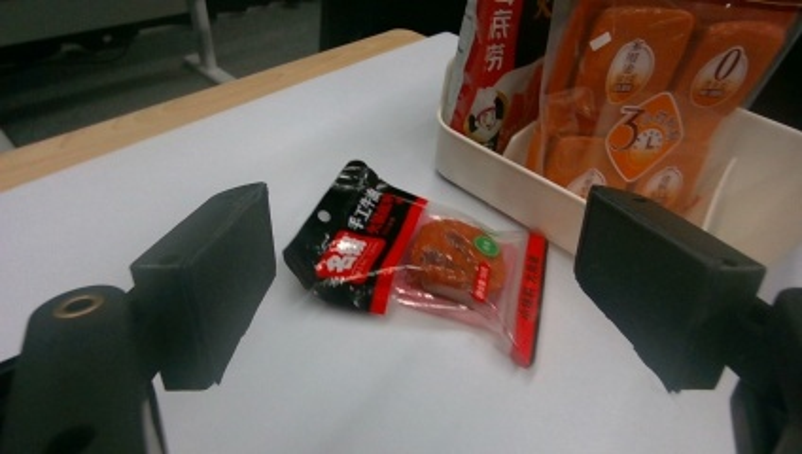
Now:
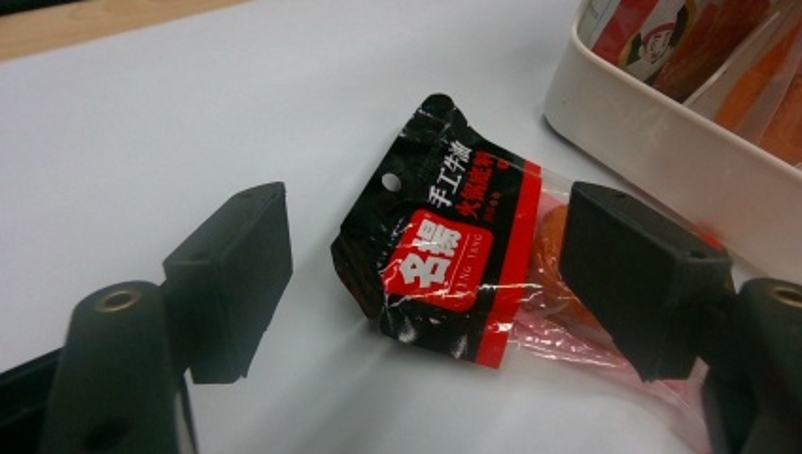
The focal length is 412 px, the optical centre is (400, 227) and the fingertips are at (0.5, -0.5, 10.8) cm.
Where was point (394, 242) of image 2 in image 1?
[323, 250]
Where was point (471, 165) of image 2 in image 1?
[379, 202]
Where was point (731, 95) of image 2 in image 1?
[530, 147]
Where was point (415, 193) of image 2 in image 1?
[339, 222]
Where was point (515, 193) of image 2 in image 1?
[403, 218]
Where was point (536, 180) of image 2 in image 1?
[418, 209]
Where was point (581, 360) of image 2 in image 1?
[434, 306]
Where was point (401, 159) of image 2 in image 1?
[332, 202]
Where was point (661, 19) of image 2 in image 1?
[484, 105]
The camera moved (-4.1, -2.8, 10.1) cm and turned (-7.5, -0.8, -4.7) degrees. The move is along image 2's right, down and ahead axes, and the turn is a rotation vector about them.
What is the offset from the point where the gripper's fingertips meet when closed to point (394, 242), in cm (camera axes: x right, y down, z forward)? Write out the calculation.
In image 1: (323, 250)
Lens distortion: small
Corrected for the turn = (323, 250) rotated by (7.5, 0.8, 4.7) degrees = (329, 190)
Parallax in x = 329 - 394 = -65 px
Pixels from centre = 329 - 400 = -71 px
Depth = (focal length × move right - pixels from centre × move ahead) / parallax = (412 × (-4.1) - (-71) × 10.1) / (-65) = (-1689.2 - (-717.1)) / (-65) = -972.1 / (-65) = 15.0 cm
Right of the camera = (x - centre x) × depth / focal length = (394 - 400) × 15.0 / 412 = -0.2 cm
Down from the camera = (y - centre y) × depth / focal length = (242 - 227) × 15.0 / 412 = 0.5 cm
Offset = (right, down, depth) - fingertips = (-0.2, 0.5, 15.0) - (0.5, -0.5, 10.8) = (-0.7, 1.0, 4.2) cm
Between the fingers? no
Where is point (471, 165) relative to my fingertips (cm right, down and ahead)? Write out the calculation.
In image 1: (379, 202)
Lens distortion: small
Corrected for the turn = (379, 202) rotated by (7.5, 0.8, 4.7) degrees = (389, 146)
Parallax in x = 389 - 471 = -82 px
Pixels from centre = 389 - 400 = -11 px
Depth = (focal length × move right - pixels from centre × move ahead) / parallax = (412 × (-4.1) - (-11) × 10.1) / (-82) = (-1689.2 - (-111.1)) / (-82) = -1578.1 / (-82) = 19.2 cm
Right of the camera = (x - centre x) × depth / focal length = (471 - 400) × 19.2 / 412 = 3.3 cm
Down from the camera = (y - centre y) × depth / focal length = (165 - 227) × 19.2 / 412 = -2.9 cm
Offset = (right, down, depth) - fingertips = (3.3, -2.9, 19.2) - (0.5, -0.5, 10.8) = (2.8, -2.4, 8.4) cm
Between the fingers? no
